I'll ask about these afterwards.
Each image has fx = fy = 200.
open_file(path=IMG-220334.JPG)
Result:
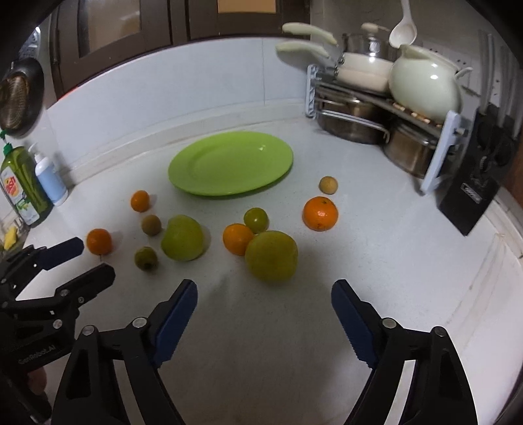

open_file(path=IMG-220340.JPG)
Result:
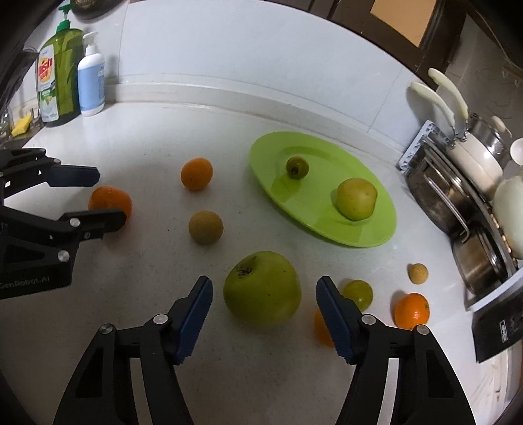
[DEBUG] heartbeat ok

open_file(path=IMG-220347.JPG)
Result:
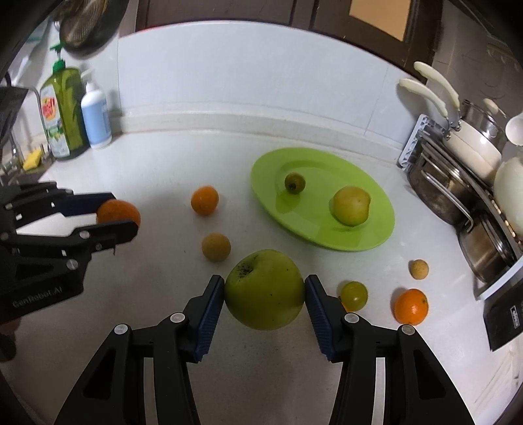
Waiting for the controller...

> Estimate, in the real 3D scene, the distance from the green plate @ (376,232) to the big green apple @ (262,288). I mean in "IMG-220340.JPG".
That's roughly 17.2 centimeters.
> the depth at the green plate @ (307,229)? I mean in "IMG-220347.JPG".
Estimated at 22.0 centimeters.
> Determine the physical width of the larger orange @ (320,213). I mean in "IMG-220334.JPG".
4.3 centimeters wide.
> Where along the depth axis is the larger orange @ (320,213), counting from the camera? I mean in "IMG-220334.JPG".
Maybe 22.2 centimeters.
